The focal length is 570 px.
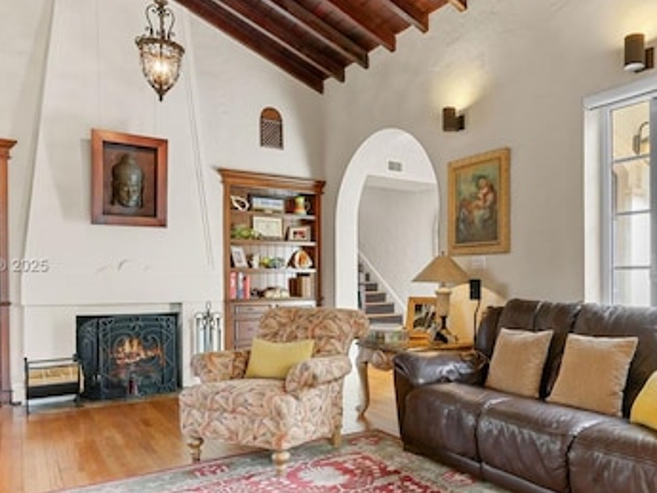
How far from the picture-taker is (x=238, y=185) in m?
6.73

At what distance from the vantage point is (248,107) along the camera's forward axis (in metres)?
6.74

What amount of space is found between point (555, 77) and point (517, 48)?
487mm

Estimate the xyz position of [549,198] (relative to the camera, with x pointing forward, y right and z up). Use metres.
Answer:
(4.01, 1.63, 0.35)

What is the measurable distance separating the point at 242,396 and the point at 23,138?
3.68 m

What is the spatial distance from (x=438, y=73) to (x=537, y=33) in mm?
1178

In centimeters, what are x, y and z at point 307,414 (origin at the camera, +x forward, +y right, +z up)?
(356, -11, -104)

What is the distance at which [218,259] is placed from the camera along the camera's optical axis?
6404mm

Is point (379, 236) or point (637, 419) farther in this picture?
point (379, 236)

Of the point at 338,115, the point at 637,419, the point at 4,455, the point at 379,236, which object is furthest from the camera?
the point at 379,236

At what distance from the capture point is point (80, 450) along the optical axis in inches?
165

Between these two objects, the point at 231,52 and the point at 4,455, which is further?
the point at 231,52

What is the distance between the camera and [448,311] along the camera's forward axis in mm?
4740

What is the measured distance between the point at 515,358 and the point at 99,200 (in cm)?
420

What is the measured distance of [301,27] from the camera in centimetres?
616

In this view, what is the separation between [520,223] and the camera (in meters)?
4.25

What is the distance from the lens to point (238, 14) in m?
6.22

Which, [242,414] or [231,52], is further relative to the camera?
[231,52]

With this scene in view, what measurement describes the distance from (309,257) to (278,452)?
387cm

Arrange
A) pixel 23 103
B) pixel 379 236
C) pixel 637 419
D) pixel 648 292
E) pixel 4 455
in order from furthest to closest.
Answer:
pixel 379 236 > pixel 23 103 > pixel 4 455 > pixel 648 292 > pixel 637 419

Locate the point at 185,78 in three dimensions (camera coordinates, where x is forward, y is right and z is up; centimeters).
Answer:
(626, -142, 172)

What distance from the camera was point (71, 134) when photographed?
5788 millimetres

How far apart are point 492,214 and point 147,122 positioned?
3.61m
